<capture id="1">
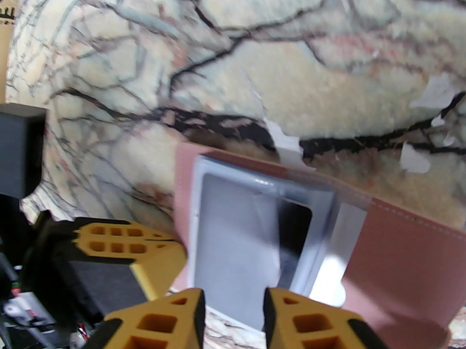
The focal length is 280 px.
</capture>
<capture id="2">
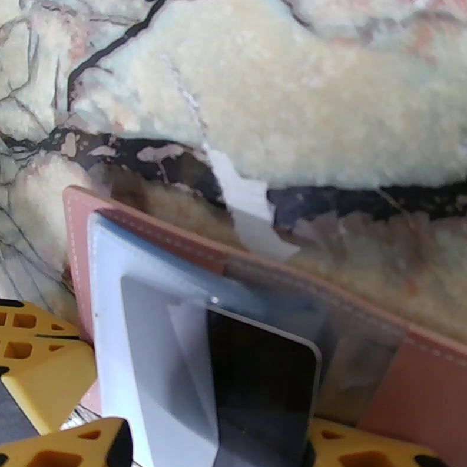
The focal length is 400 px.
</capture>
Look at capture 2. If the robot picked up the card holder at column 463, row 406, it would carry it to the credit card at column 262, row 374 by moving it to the left in the frame.
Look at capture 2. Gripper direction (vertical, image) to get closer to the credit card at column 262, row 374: up.
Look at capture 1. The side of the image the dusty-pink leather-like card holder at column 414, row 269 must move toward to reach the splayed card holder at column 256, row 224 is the left.
